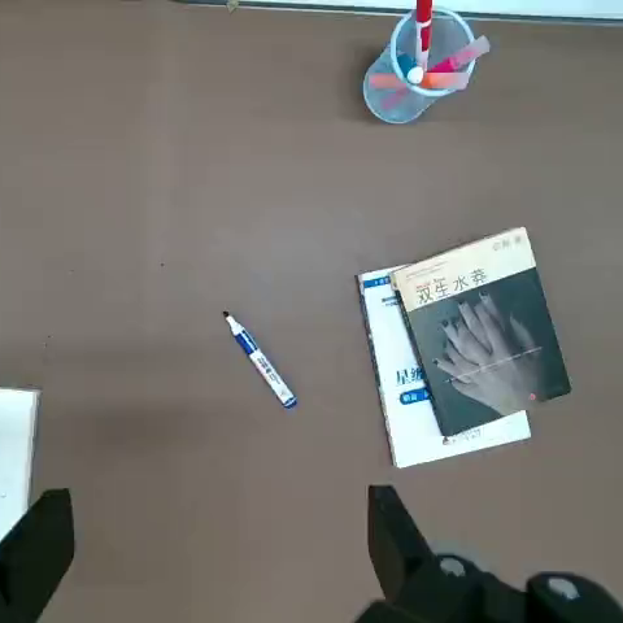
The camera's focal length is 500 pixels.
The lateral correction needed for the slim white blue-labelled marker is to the right.
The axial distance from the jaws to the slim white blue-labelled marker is 0.427 metres.
